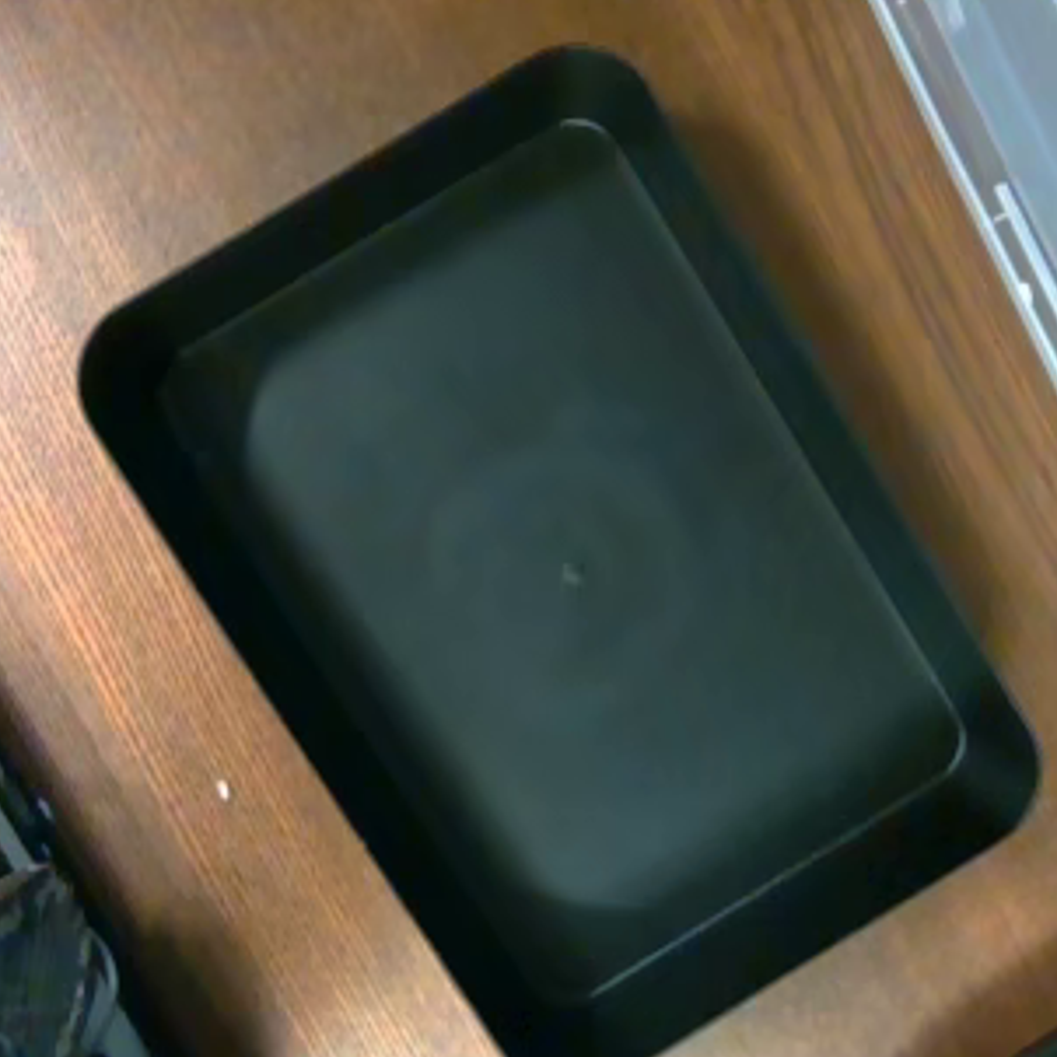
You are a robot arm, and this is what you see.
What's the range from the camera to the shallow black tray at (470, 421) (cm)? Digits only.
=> 36.3
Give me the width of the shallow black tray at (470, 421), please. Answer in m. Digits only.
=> 0.197
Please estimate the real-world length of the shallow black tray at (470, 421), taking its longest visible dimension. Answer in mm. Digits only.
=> 284
